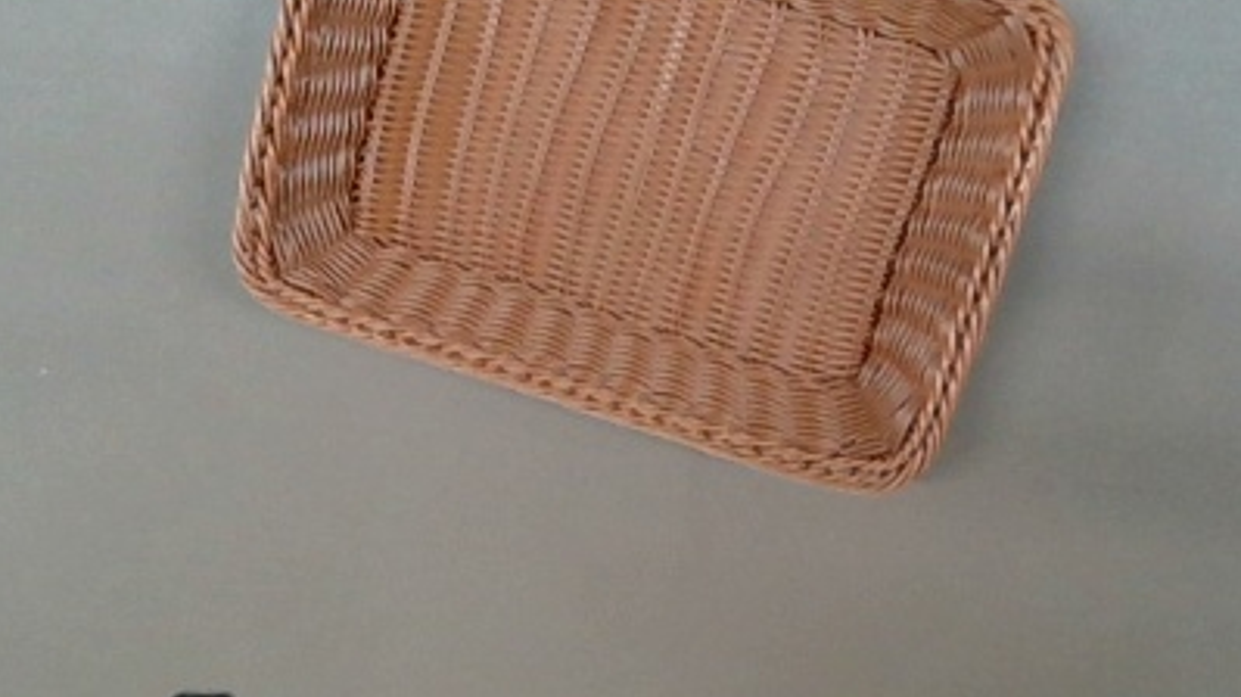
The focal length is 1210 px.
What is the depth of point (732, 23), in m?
0.592
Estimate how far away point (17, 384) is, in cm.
64.3
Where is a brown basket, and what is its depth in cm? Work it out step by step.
Pixel: (648, 144)
Opposite edges: (282, 25), (1005, 257)
Size in the image = sqrt((1005 - 282)^2 + (257 - 25)^2) = 759 px
True size: about 34.2 cm
Depth = focal length * true size / size in the image = 1210 * 34.2 / 759 = 54.5 cm
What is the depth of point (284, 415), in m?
0.641
